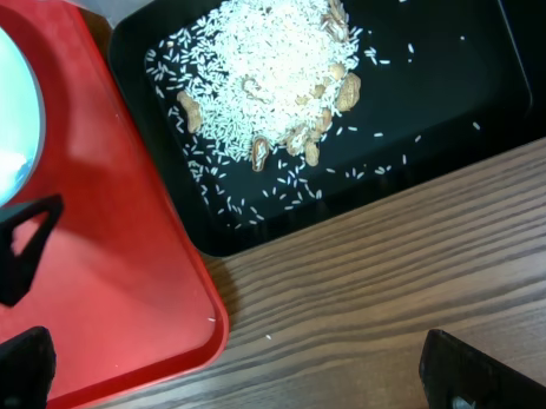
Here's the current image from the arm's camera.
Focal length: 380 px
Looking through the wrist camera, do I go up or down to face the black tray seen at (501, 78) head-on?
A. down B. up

B

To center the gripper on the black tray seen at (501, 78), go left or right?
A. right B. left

A

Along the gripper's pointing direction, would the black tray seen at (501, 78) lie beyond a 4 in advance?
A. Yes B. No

A

